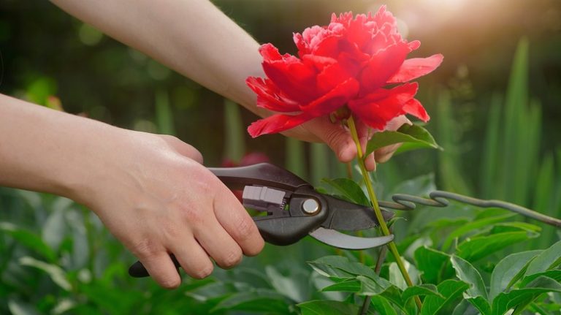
**Find the distance between the point at (339, 58) and the camera.
a) 125.8 cm
b) 78.0 cm**
b

**How far away does the flower stem seen at (378, 208) sit from the point where this was shot?
a) 161.6 cm
b) 81.4 cm**
b

**how far away is the pruning shears seen at (295, 211) from the red peony flower seen at (341, 74)
a) 6.2 cm
b) 13.1 cm
c) 3.0 cm**
b

**How far is the flower stem seen at (378, 208) away from the curved steel blade seen at (348, 240)?
a) 8.0 cm
b) 4.5 cm
c) 2.5 cm
d) 1.4 cm**
b

**How far back from the lens is the pruning shears seen at (295, 211)?
a) 9.1 cm
b) 40.6 cm
c) 19.2 cm
d) 85.6 cm**
d

